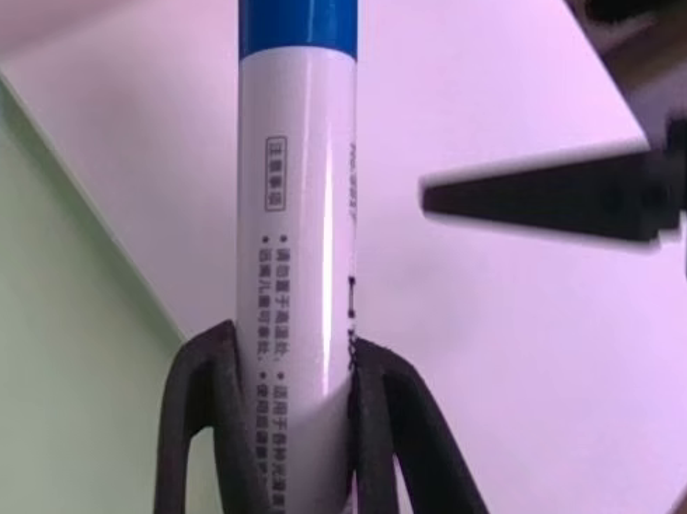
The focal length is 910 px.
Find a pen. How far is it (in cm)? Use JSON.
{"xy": [296, 189], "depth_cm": 11.0}
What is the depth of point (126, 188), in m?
0.402
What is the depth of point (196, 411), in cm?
11.6
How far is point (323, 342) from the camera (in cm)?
11.3
